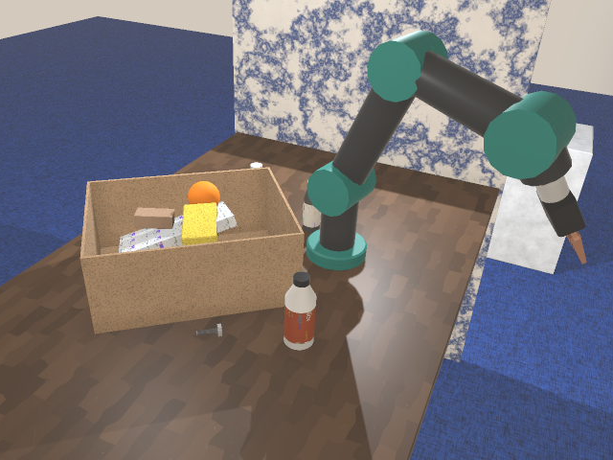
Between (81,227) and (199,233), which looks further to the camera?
(81,227)

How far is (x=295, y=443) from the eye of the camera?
0.88 metres

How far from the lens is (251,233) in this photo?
1386 millimetres

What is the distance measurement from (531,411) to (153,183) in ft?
4.58

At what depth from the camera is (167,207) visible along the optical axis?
1297 millimetres

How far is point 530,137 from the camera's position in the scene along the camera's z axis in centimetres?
81.8

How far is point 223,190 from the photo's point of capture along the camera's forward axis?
1314 millimetres

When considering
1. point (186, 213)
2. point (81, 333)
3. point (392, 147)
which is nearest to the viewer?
point (81, 333)

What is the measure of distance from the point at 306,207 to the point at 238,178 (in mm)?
182

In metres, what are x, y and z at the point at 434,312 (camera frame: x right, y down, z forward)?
(0.261, 0.169, 1.162)

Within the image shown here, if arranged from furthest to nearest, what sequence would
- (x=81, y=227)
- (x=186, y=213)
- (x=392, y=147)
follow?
(x=81, y=227) → (x=392, y=147) → (x=186, y=213)

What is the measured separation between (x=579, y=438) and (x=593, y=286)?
0.89 m

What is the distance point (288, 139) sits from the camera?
1879 mm

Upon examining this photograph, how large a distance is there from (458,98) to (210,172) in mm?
595

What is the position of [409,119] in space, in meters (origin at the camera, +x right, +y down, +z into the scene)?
(0.303, -0.326, 1.679)

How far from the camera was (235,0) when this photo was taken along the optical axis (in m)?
1.73

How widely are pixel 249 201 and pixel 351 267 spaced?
0.954 feet

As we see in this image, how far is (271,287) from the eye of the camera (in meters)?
1.12

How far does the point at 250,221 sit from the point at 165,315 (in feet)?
1.21

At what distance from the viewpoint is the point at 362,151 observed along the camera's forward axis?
1.12 metres

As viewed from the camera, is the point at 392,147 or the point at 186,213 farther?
the point at 392,147

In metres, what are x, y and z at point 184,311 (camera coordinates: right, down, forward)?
(-0.235, 0.158, 1.094)

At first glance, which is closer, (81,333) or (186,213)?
(81,333)
